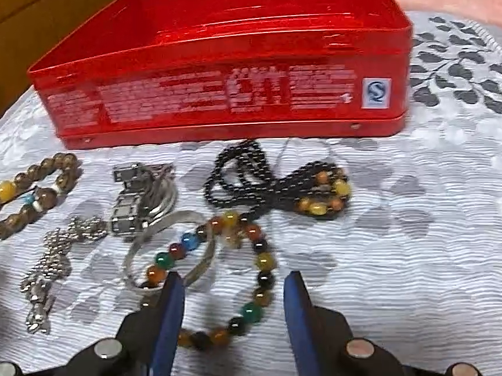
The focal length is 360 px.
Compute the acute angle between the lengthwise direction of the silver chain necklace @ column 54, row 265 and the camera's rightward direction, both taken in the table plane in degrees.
Approximately 71°

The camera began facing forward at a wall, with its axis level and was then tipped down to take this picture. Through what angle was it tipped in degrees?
Approximately 45°

